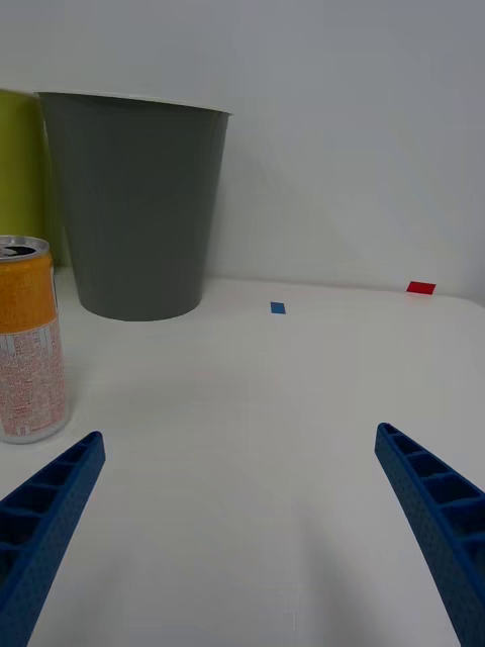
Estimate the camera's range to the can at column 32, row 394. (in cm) 25.6 cm
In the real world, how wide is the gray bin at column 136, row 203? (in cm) 16.3 cm
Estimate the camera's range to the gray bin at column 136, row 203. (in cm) 39.5 cm
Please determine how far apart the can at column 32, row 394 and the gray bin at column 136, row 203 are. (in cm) 22.0 cm
